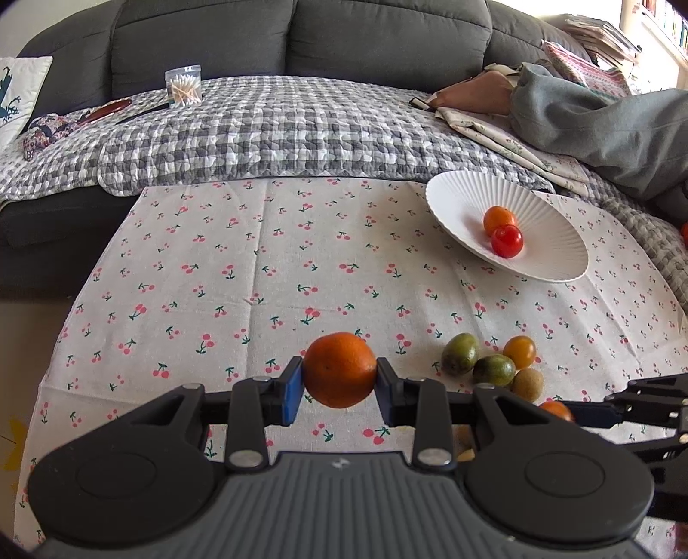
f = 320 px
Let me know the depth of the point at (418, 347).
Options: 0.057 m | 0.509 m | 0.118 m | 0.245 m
0.245 m
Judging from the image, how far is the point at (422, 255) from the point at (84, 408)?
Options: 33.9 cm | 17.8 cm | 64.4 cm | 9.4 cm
33.9 cm
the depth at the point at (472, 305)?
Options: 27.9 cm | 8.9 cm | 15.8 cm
27.9 cm
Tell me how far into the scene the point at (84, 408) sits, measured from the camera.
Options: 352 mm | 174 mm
174 mm
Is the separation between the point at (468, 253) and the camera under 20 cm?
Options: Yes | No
No
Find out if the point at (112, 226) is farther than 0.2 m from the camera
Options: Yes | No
Yes
